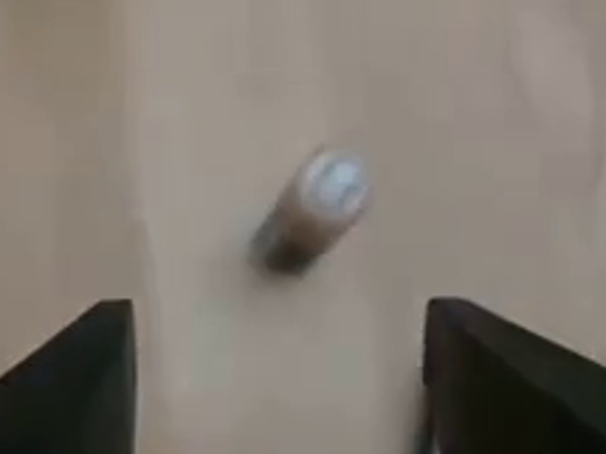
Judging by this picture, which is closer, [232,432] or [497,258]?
[232,432]

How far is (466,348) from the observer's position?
0.095 meters

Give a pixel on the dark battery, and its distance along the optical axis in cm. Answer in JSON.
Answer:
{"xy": [314, 210], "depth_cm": 16.3}

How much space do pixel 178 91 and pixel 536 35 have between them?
9.1cm

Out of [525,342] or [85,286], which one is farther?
[85,286]

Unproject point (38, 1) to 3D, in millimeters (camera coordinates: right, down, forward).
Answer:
(-63, -53, 208)

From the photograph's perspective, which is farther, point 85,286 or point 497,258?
point 497,258

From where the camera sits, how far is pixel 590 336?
8.37 inches

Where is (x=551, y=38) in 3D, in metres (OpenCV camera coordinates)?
(0.061, -0.047, 0.233)

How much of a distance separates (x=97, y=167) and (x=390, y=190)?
0.067m

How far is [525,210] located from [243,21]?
0.079 m

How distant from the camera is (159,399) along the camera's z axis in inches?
7.44

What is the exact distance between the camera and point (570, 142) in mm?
226

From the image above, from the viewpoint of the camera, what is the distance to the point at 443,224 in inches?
8.39

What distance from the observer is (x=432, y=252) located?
211 mm

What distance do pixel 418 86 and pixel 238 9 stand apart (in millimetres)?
47

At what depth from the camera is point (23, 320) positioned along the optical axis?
0.615 ft

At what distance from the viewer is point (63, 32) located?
20.7cm
